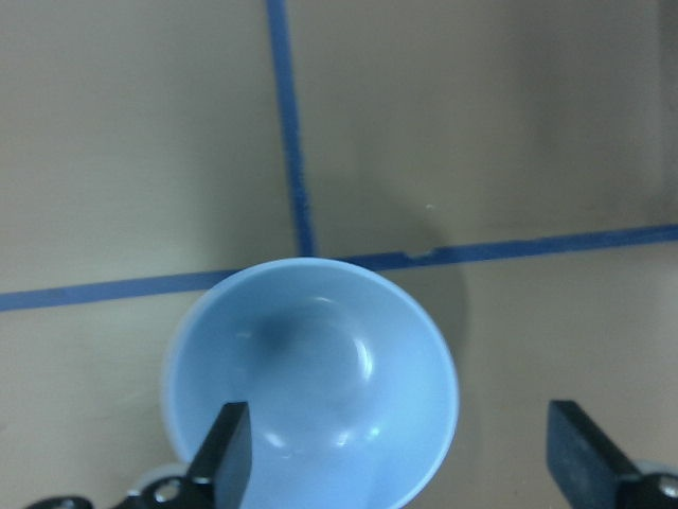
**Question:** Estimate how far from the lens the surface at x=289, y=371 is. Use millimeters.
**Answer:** ~277 mm

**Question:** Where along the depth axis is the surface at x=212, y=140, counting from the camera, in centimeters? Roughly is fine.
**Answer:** ~26 cm

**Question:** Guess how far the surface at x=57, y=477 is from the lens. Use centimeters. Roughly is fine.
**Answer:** ~30 cm

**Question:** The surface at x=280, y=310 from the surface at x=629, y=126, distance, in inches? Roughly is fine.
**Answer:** ~8 in

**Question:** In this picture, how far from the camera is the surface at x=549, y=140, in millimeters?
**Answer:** ~268 mm

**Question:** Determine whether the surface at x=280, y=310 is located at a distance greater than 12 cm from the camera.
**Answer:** yes

